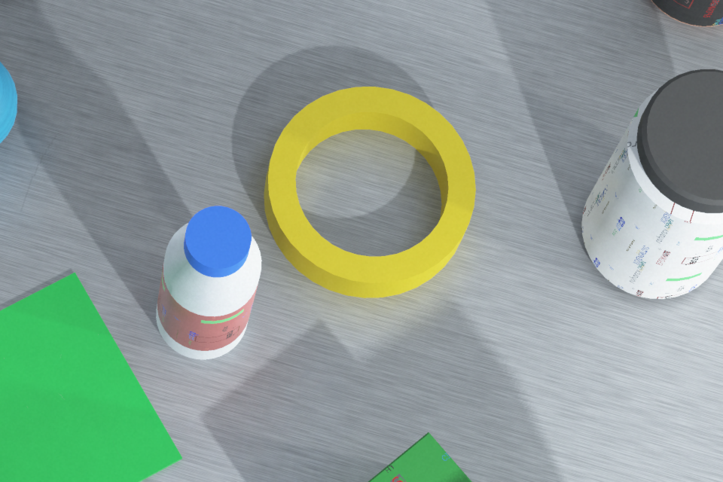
<question>How far away does the surface at (1,416) sit from the point where this was shot (m)? A rough figure will do.</question>
<answer>1.4 m</answer>
<question>How far does the surface at (590,205) sit from the surface at (38,294) (m)? A rough figure will do.</question>
<answer>0.3 m</answer>
<question>Tell me the distance between the camera and the bottle located at (208,284). Report lengths in m. A rough figure will do.</question>
<answer>1.3 m</answer>
<question>What's the distance to the surface at (706,162) from the camera position (m)? A rough figure will do.</question>
<answer>1.3 m</answer>
<question>I want to know how far the surface at (38,294) is from the camera. Report lengths in m. A rough figure will do.</question>
<answer>1.4 m</answer>
<question>Checking: how far is the surface at (529,33) from my camera right now (m)? A rough figure will do.</question>
<answer>1.5 m</answer>
<question>Not the pixel distance, the real one: how far is the bottle located at (208,284) from the surface at (529,33) (m)? A rough figure will do.</question>
<answer>0.3 m</answer>
